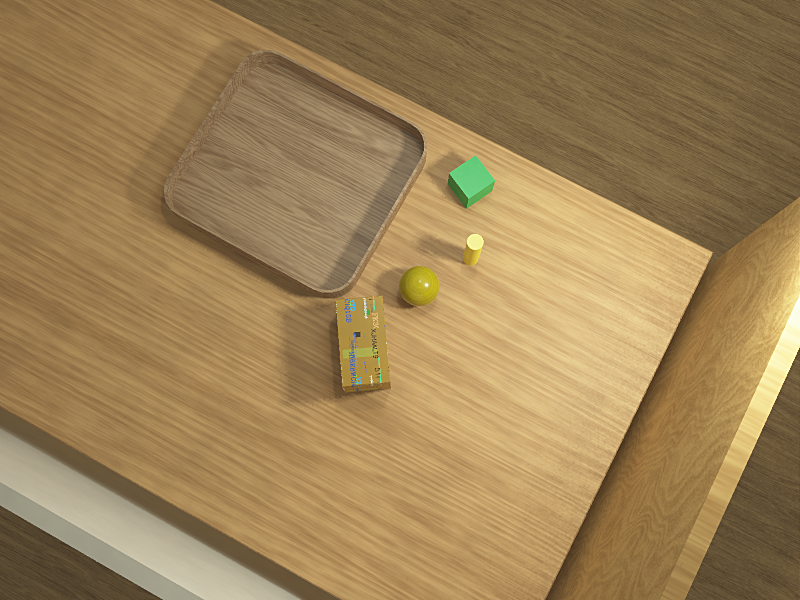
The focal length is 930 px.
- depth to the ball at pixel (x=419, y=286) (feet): 4.2
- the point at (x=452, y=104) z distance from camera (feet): 7.0
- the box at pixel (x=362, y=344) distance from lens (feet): 4.1
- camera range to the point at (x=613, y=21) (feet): 7.1
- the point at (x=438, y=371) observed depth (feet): 4.3
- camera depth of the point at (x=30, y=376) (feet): 4.3
